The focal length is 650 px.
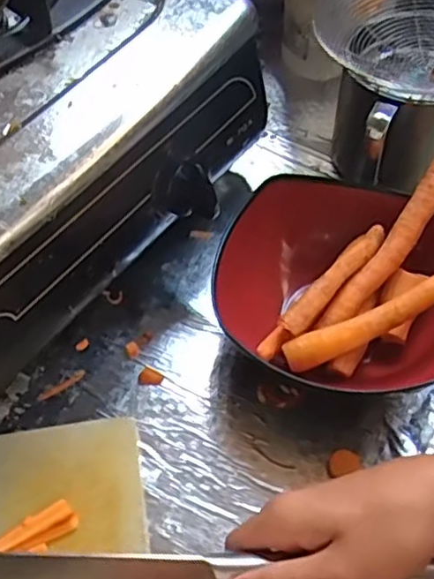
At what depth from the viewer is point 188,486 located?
1.431 ft

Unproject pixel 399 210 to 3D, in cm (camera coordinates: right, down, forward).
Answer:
(13.9, -6.1, 49.6)

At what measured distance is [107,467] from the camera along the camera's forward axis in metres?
0.440

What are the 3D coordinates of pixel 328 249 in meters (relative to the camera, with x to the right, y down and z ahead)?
(0.084, -0.031, 0.493)

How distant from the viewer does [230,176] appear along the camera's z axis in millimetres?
617

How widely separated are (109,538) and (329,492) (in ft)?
0.521

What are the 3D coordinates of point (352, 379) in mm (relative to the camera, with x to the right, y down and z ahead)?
(97, 64, 470)

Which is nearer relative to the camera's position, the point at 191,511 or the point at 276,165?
the point at 191,511

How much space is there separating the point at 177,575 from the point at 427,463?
0.140 metres

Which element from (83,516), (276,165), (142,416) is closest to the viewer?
(83,516)

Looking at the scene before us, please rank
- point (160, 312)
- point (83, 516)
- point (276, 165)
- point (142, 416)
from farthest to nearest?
point (276, 165) → point (160, 312) → point (142, 416) → point (83, 516)

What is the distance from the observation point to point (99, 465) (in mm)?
440

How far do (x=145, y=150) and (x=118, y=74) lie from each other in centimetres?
5.6

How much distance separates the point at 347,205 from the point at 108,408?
0.771ft

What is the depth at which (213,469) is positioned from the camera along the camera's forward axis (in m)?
0.443

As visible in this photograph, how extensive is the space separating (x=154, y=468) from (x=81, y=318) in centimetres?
13.8

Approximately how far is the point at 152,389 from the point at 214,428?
0.055 meters

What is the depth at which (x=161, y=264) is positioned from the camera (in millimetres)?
545

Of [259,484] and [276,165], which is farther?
[276,165]

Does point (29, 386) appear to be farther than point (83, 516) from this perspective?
Yes

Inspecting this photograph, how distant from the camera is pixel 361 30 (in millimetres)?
555

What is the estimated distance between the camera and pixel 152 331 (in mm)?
506

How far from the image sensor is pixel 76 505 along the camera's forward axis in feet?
1.384
